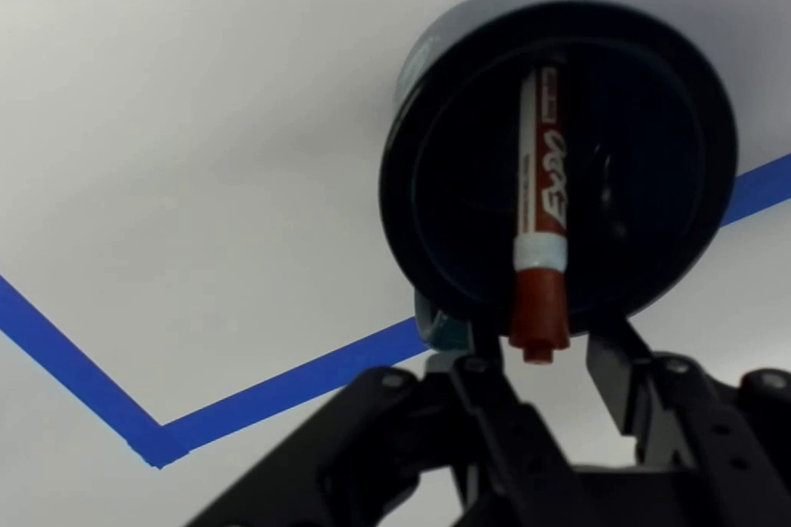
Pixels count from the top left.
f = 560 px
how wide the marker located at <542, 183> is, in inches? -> around 0.6 in
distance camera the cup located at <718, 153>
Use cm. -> around 16.2 cm
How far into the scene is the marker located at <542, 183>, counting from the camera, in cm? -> around 18.4 cm
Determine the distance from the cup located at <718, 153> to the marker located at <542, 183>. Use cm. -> around 5.2 cm
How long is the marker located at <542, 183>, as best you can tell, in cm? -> around 10.2 cm
